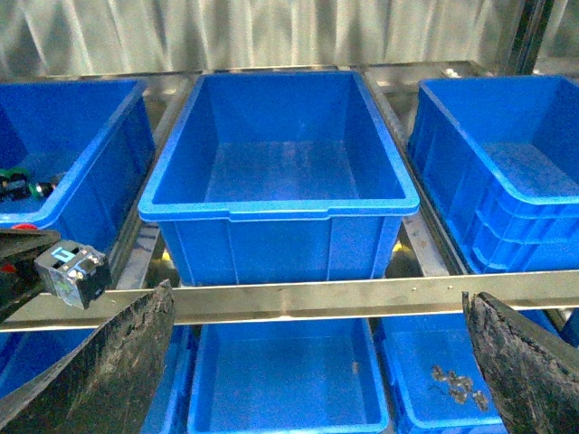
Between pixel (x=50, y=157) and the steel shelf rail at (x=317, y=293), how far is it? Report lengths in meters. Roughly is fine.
0.71 meters.

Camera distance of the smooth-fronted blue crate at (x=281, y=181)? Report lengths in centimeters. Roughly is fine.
77 centimeters.

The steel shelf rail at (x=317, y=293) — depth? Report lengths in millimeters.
546 millimeters.

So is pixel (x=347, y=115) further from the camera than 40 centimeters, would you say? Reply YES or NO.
YES.

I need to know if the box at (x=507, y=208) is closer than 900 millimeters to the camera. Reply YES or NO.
YES.

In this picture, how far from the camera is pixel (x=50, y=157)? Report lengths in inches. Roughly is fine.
33 inches.

